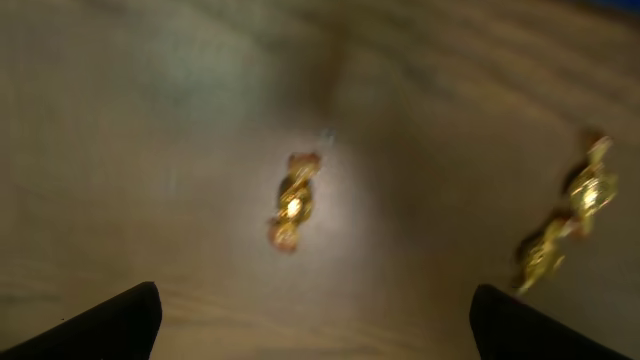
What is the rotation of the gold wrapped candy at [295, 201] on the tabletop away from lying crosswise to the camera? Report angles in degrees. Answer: 75
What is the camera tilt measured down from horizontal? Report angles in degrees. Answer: 71
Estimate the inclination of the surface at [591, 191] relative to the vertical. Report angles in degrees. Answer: 88
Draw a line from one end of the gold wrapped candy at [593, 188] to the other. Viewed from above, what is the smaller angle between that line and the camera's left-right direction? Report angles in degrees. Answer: 67
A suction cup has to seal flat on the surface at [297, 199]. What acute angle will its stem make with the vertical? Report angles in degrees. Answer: 1
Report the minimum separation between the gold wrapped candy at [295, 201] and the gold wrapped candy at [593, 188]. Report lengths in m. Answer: 0.139
